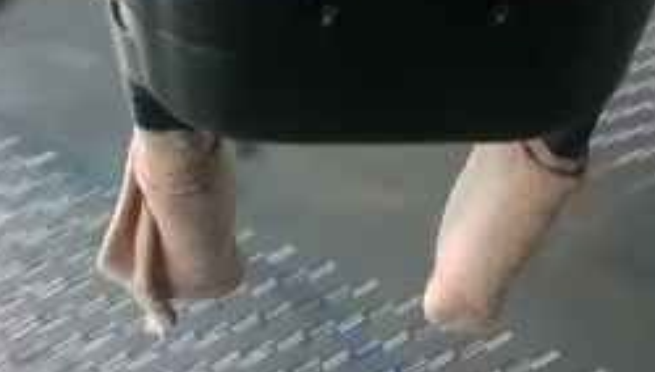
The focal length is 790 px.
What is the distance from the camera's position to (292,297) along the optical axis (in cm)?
33.9

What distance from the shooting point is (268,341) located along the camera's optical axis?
32.3 cm

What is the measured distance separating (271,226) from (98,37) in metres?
0.15

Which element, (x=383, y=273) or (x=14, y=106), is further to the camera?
(x=14, y=106)

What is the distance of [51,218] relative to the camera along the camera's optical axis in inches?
13.67

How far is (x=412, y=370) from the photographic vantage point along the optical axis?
32.4 cm

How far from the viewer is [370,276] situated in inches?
13.83

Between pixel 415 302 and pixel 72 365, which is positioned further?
pixel 415 302

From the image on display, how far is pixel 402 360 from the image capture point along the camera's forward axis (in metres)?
0.33

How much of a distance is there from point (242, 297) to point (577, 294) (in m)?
0.15

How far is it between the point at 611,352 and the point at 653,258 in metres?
0.06

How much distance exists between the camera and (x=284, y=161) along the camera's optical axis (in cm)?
38.7

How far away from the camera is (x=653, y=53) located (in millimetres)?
479

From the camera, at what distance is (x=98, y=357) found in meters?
0.31

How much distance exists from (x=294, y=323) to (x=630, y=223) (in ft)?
0.57

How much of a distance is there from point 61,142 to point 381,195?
154mm

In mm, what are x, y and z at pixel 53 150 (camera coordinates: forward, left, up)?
(372, 129, 17)

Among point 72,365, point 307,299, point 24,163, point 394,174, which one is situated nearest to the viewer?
point 72,365

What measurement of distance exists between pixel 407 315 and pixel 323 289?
0.04m

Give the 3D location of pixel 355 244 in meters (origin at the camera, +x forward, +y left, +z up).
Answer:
(0.361, -0.012, -0.027)

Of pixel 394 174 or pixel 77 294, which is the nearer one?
pixel 77 294

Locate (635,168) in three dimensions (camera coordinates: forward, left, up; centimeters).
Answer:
(41.6, -15.7, 0.8)

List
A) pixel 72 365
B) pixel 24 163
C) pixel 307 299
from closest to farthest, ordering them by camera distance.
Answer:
1. pixel 72 365
2. pixel 307 299
3. pixel 24 163
